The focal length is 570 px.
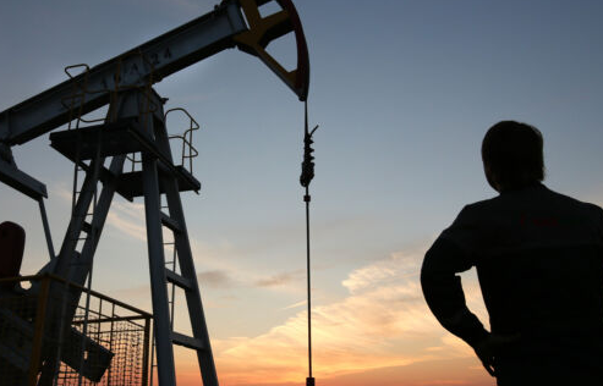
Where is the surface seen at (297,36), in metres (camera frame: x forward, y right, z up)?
(9.33, -0.08, 2.56)

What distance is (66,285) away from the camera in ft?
20.8

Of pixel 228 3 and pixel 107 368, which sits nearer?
pixel 107 368

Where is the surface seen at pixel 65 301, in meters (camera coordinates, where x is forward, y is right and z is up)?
(6.25, -2.69, -1.23)

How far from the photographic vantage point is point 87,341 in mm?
7316

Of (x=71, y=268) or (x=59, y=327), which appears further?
(x=71, y=268)

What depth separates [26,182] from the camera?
9634 millimetres

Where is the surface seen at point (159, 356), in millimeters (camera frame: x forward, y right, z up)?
(7197, -1838, -2110)

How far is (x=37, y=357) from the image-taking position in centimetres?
556

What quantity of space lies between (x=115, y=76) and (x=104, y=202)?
2156mm

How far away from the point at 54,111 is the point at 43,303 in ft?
16.2

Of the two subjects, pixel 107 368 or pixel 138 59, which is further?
pixel 138 59

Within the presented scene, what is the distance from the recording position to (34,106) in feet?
32.1

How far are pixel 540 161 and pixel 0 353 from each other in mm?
6794

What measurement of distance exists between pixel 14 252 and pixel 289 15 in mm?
5821

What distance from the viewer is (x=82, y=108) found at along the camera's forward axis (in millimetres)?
8909

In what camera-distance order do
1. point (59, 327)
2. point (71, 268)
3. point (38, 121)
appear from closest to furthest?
1. point (59, 327)
2. point (71, 268)
3. point (38, 121)

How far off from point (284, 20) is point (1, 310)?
616cm

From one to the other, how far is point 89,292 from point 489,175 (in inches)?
227

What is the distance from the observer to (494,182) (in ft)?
7.45

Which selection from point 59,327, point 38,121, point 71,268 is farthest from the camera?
point 38,121

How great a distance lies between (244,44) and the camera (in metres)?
9.43

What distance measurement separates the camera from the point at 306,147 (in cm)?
779
